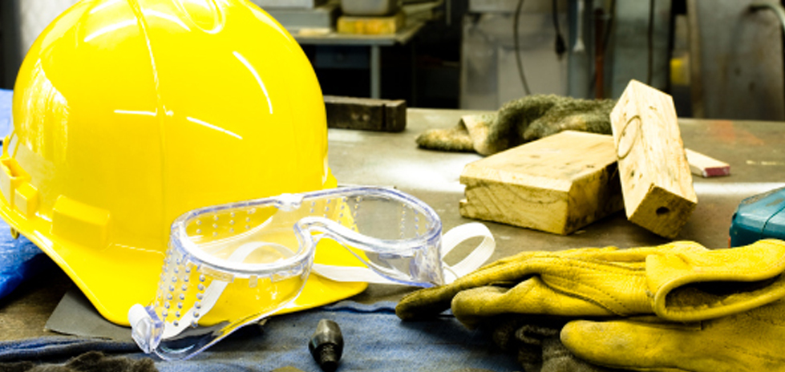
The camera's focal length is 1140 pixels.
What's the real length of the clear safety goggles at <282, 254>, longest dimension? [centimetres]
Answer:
roughly 19.8 cm
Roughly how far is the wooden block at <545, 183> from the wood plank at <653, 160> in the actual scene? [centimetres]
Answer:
roughly 7.3 cm
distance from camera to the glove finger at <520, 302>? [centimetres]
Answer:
roughly 57.2 cm
